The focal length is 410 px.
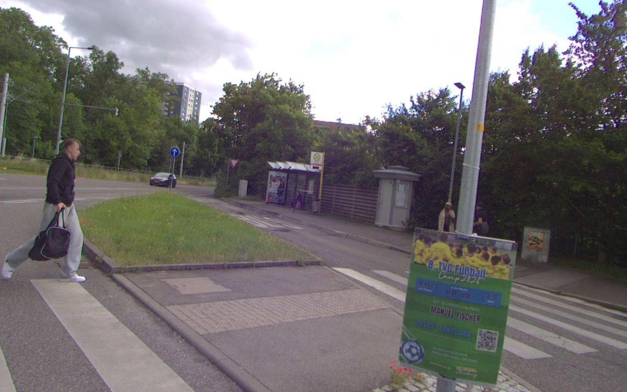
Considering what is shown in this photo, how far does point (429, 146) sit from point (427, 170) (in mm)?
4996

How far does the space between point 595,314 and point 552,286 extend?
106 inches

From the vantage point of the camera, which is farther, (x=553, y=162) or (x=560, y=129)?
(x=553, y=162)

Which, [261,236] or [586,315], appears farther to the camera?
[261,236]

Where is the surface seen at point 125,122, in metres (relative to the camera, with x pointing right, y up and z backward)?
(-34.17, 12.79, -72.75)

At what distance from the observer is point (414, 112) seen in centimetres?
2138

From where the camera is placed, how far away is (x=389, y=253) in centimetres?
1246

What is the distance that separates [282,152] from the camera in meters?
31.6

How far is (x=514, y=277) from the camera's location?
2.83 m

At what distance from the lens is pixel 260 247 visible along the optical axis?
846 cm

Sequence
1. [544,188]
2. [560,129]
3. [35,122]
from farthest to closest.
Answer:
[35,122], [544,188], [560,129]

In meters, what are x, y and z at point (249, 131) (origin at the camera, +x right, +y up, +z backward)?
(-6.32, 6.20, -39.98)

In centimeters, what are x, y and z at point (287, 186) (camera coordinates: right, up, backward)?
(-177, 64, -2761)

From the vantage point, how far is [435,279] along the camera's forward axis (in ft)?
30.0

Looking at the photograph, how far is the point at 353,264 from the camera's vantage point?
9492mm

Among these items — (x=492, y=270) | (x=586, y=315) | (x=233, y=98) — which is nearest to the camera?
(x=492, y=270)

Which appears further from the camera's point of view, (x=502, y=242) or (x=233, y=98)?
(x=233, y=98)

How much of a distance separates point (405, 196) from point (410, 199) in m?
0.28

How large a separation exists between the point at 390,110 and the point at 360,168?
143 inches

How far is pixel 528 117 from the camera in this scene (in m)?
14.0

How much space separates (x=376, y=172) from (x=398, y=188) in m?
1.20

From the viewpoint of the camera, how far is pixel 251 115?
1545 inches

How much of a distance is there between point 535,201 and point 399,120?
286 inches
